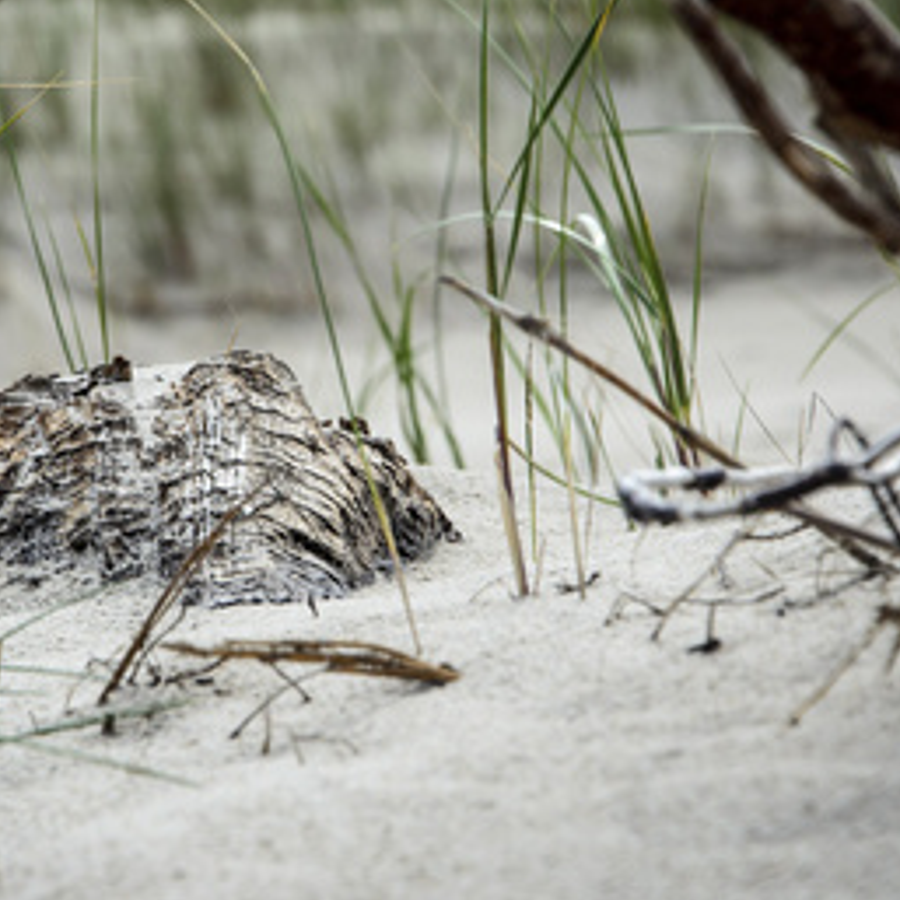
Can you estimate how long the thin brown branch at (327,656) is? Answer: 0.17 meters.
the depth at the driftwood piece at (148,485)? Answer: 1.64 meters.
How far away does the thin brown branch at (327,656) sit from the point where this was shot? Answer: 1.28 meters.
